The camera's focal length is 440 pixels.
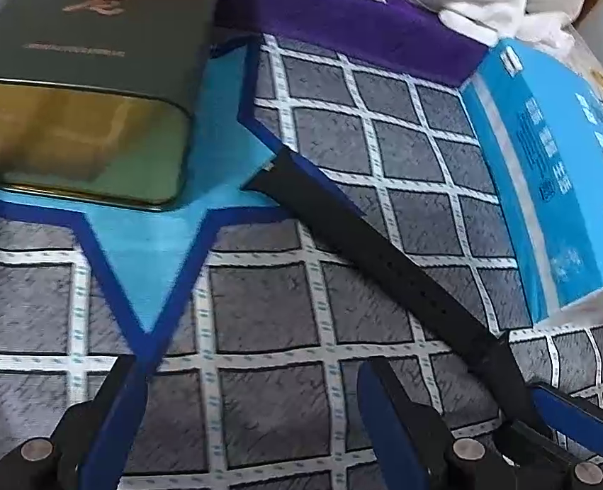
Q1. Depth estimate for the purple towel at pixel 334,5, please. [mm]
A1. Around 209 millimetres.

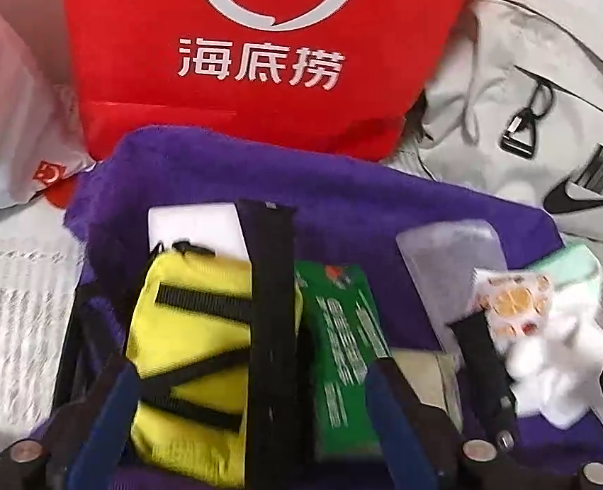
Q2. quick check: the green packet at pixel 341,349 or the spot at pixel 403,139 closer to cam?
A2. The green packet at pixel 341,349.

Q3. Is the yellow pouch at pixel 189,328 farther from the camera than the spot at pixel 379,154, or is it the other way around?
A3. The spot at pixel 379,154.

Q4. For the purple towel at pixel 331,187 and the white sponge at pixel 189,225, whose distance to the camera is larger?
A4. The purple towel.

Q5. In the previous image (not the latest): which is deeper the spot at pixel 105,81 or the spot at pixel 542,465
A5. The spot at pixel 542,465.

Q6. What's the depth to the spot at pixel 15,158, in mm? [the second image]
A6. Around 221 millimetres.

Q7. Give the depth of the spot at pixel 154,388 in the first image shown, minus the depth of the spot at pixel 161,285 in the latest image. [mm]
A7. -64 millimetres.

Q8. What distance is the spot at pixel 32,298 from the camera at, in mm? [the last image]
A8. Around 214 millimetres.

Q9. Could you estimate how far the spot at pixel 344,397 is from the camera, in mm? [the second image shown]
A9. Around 190 millimetres.

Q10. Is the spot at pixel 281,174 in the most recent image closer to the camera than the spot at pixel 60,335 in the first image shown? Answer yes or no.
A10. No.

